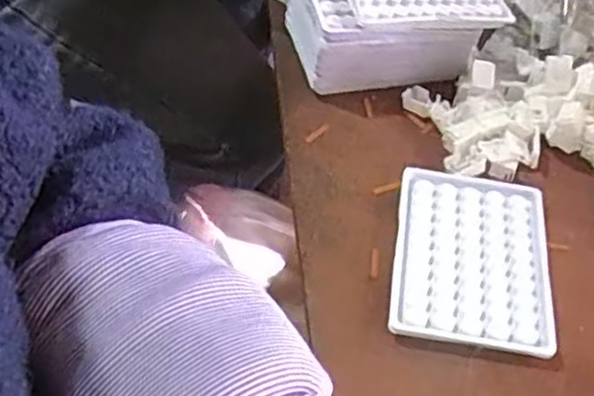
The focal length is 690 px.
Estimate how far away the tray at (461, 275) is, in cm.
42.9
